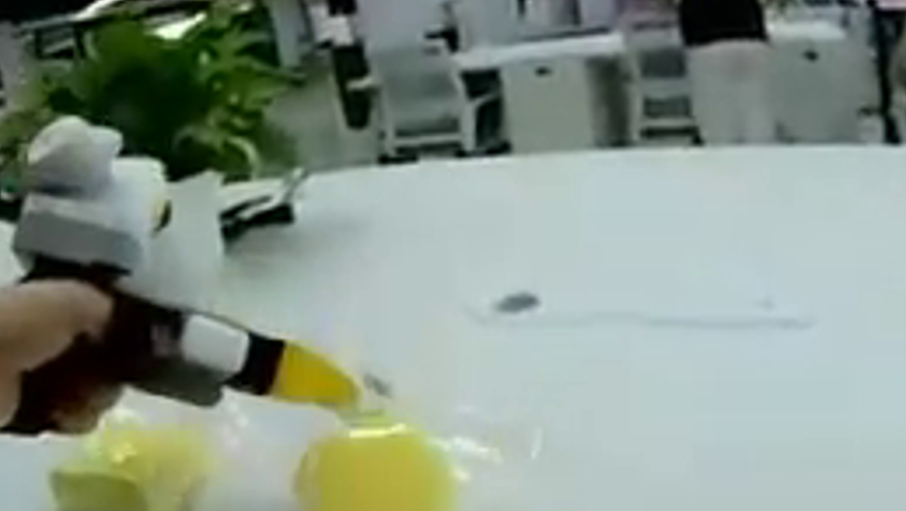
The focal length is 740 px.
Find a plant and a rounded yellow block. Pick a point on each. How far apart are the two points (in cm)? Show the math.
Plant: at (190, 96), depth ≈ 79.3 cm
Rounded yellow block: at (376, 488), depth ≈ 34.2 cm
Difference in the image plane ≈ 39.5 cm
Depth difference = 79.3 − 34.2 = 45.1 cm
Straight-line distance = √(difference in the image plane² + depth difference²) = √(39.5² + 45.1²) = 60.0 cm
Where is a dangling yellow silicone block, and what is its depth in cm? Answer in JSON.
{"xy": [127, 488], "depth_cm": 40.8}
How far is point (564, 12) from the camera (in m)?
5.212
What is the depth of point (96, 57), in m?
0.750
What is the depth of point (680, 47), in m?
2.719
